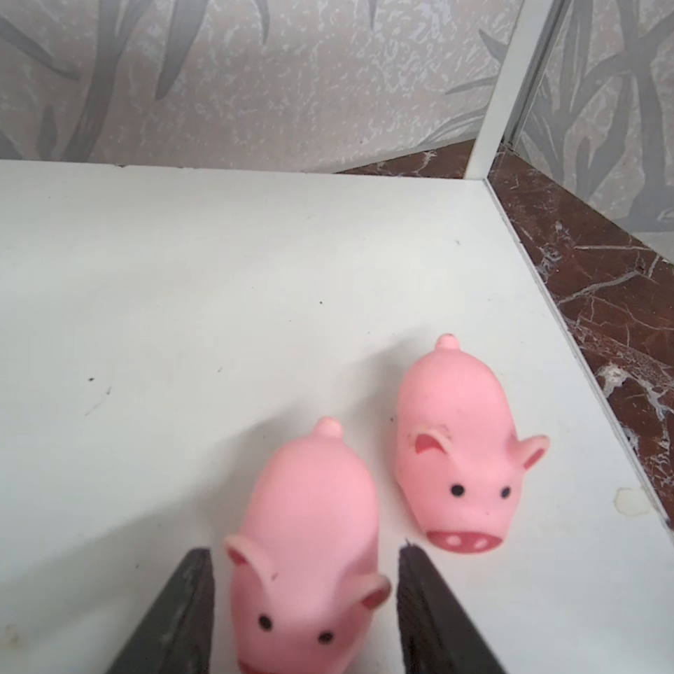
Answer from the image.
Q: In standard image pixel coordinates, would the check x(the neighbour pig at pixel (457, 462)) > x(the pink pigs at pixel (309, 543)) pass?
A: yes
Q: An arrow drawn on the photo from the pink pigs at pixel (309, 543) to the neighbour pig at pixel (457, 462) points which way horizontally, right or left?
A: right
